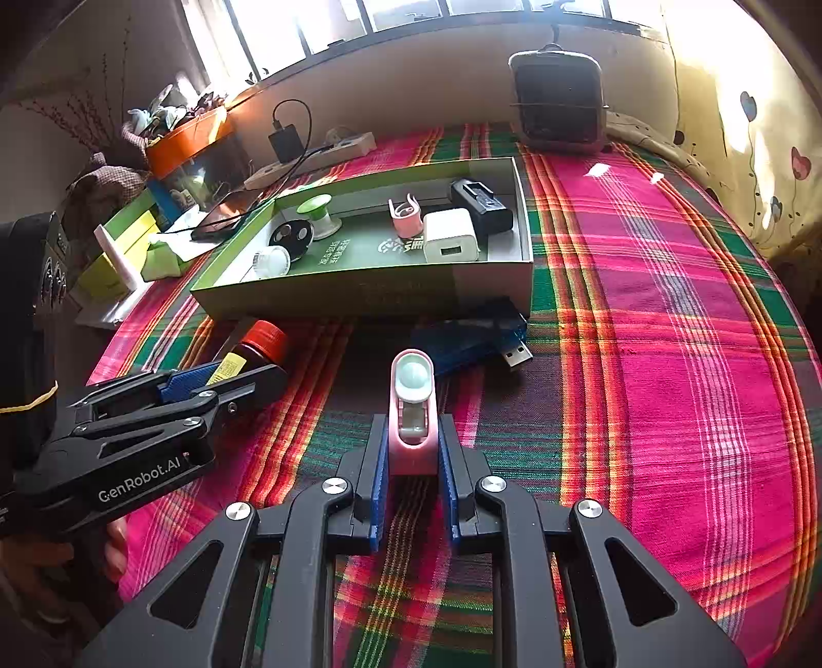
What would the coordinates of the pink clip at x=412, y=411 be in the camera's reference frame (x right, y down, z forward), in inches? (0.0, 1.0, 4.7)
